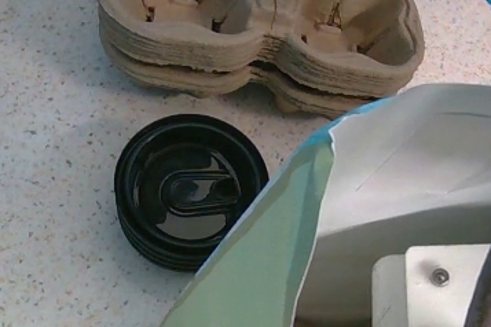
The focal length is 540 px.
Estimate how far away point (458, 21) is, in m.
0.524
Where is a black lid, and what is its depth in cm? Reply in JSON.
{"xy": [190, 171], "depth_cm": 33.2}
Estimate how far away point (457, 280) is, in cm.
15.0
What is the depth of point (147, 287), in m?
0.336
